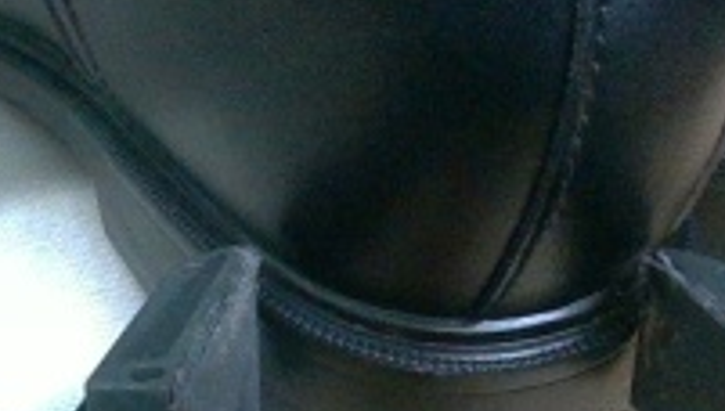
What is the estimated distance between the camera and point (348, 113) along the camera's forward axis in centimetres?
9.6

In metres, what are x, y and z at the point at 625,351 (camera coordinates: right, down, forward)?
(0.033, 0.018, 0.096)

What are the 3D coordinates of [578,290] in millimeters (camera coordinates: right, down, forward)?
(26, 10, 92)

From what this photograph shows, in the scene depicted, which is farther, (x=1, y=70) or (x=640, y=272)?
(x=1, y=70)

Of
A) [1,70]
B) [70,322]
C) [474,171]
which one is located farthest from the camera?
[1,70]

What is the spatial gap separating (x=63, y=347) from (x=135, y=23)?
6.0 centimetres

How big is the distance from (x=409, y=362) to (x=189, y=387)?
0.028 meters

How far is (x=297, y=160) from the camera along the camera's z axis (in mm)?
97

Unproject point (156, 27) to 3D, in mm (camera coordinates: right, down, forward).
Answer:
(-29, -25, 114)

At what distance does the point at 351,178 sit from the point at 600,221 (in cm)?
2.9

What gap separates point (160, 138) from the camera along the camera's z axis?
0.385 feet

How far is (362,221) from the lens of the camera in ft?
0.288

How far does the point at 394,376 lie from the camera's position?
9.0cm

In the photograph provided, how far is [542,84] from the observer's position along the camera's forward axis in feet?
0.294

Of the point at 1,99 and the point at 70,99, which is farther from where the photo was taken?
the point at 1,99

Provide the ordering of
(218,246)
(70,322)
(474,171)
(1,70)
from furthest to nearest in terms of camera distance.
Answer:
(1,70), (70,322), (218,246), (474,171)

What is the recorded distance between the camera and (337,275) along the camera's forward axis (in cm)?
9.4

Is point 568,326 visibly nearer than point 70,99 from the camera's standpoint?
Yes

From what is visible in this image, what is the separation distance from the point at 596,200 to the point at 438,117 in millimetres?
20

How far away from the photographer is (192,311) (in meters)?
0.083

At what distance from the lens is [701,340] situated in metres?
0.084

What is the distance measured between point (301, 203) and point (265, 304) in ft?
0.047
